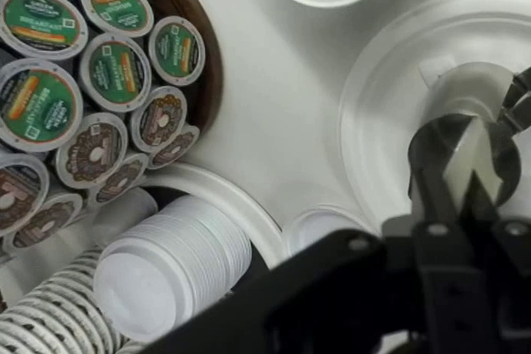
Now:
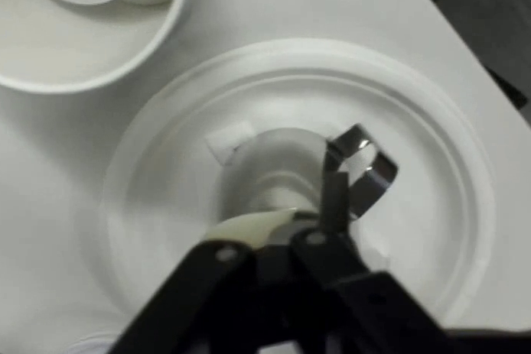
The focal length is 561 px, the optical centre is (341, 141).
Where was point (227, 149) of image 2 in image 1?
[433, 75]
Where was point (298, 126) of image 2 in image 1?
[491, 61]
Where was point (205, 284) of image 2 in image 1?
on the gripper
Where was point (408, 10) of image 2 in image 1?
out of view
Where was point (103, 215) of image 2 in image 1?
[339, 113]
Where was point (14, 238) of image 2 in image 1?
[280, 124]
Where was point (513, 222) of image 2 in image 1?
out of view
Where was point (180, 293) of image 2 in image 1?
on the gripper
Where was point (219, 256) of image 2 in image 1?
on the gripper
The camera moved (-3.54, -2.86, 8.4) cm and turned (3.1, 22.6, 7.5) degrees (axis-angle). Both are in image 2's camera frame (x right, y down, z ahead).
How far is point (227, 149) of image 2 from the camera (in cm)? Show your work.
Same point in image 1: (433, 75)
Lens distortion: small
With the camera's turn undone = (433, 75) rotated by (-3.1, -22.6, -7.5) degrees = (202, 108)
Shift in y = 108 − 149 = -41 px
Pixels from centre = 108 − 141 = -33 px
Depth = (focal length × move down − pixels from centre × move ahead) ÷ shift = (561 × (-2.86) − (-33) × 8.4) ÷ (-41) = (-1604.46 − (-277.2)) ÷ (-41) = -1327.26 ÷ (-41) = 32.4 cm
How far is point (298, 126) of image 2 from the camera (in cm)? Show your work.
Same point in image 1: (491, 61)
Lens distortion: small
With the camera's turn undone = (491, 61) rotated by (-3.1, -22.6, -7.5) degrees = (257, 90)
Shift in x = 257 − 298 = -41 px
Pixels from centre = 257 − 341 = -84 px
Depth = (focal length × move right − pixels from centre × move ahead) ÷ shift = (561 × (-3.54) − (-84) × 8.4) ÷ (-41) = (-1985.94 − (-705.6)) ÷ (-41) = -1280.34 ÷ (-41) = 31.2 cm
